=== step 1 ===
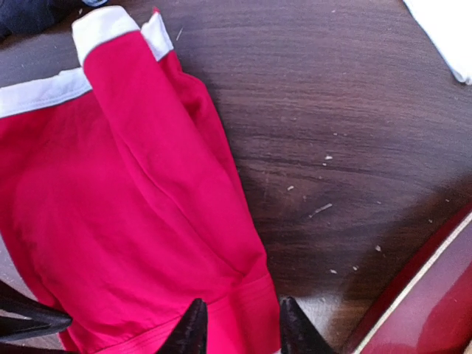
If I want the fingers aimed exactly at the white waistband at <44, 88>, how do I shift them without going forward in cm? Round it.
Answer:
13 centimetres left, 9 centimetres up
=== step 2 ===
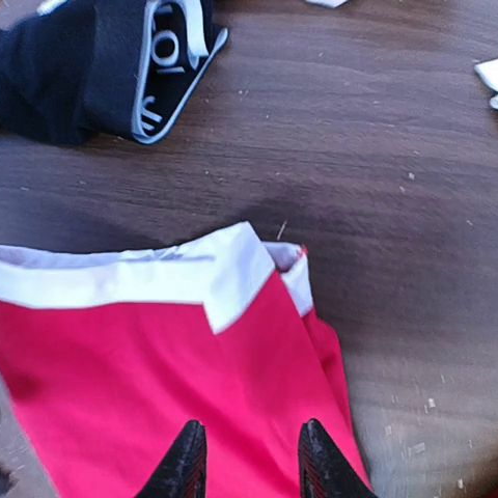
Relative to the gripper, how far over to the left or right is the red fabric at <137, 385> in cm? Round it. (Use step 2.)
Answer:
5 centimetres left
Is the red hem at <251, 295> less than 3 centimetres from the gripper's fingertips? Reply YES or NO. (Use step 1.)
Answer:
YES
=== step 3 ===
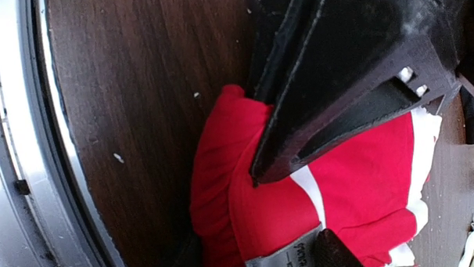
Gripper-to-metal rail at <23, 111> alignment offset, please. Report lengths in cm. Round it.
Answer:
8 centimetres left, 6 centimetres up
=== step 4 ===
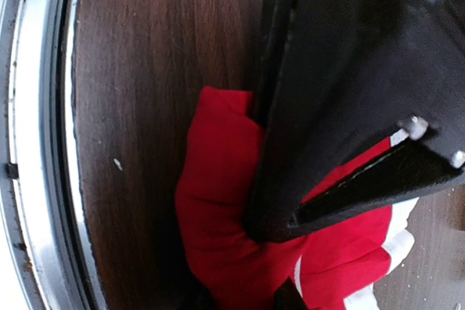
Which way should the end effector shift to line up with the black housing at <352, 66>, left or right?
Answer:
right
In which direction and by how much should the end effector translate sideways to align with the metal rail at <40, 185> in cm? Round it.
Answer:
7 centimetres left
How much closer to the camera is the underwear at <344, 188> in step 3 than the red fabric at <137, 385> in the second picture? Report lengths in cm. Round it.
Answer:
3 centimetres
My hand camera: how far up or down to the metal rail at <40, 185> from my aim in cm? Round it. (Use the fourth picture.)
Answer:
4 centimetres up
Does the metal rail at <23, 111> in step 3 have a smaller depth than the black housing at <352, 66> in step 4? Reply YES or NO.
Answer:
NO
